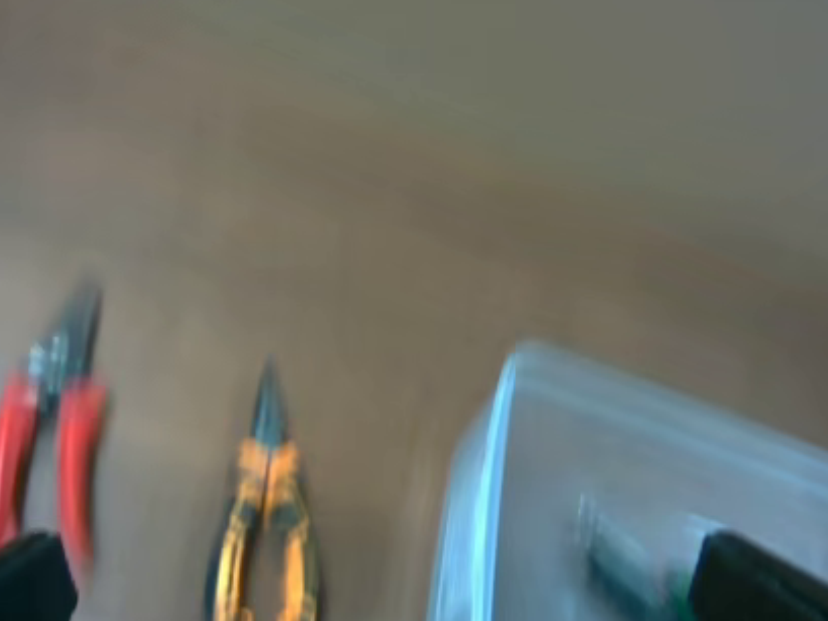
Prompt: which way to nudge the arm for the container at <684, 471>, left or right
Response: Should be right.

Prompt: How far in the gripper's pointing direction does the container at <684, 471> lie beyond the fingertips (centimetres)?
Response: Looks like 25.2 cm.

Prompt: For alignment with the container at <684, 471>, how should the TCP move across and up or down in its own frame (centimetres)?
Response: You'd move 18.2 cm right and 18.1 cm down.

